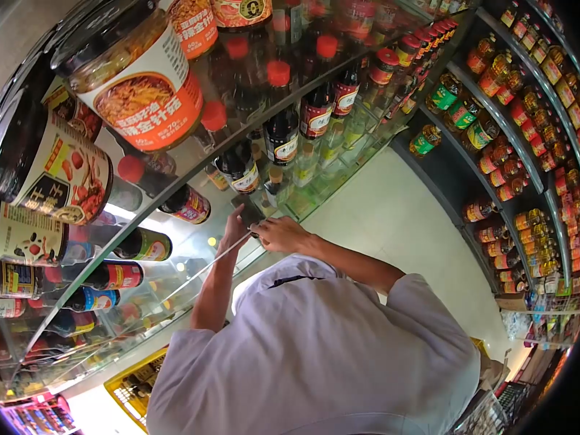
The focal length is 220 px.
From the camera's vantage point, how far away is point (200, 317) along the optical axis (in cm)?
40.1

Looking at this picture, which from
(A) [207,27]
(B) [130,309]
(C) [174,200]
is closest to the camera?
(A) [207,27]

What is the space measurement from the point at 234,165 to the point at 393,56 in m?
0.472

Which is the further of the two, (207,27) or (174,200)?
(174,200)

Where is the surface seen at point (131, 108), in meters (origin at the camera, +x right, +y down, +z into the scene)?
(-0.078, -0.053, 0.079)

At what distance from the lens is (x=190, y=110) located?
0.115 m

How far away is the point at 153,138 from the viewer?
110 millimetres

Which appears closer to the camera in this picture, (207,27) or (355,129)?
(207,27)

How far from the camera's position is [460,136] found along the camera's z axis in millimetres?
982

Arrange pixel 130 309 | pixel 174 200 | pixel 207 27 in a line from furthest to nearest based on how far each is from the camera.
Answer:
pixel 130 309, pixel 174 200, pixel 207 27

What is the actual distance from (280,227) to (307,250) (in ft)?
0.260

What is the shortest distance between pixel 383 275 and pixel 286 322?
0.822 ft

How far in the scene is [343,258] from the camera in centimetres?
46.8

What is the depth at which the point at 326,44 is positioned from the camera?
0.236m

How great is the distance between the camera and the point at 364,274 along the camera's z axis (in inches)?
17.83

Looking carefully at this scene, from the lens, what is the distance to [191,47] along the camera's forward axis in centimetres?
12.8

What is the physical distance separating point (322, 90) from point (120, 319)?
3.059ft

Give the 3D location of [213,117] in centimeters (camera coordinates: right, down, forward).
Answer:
(-8.3, -10.9, 21.5)

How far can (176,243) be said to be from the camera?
96.7 centimetres

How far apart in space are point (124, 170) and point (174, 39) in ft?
0.582

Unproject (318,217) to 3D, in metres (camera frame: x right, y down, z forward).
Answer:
(0.197, 0.002, 1.551)

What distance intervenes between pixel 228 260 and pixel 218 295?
10.0cm
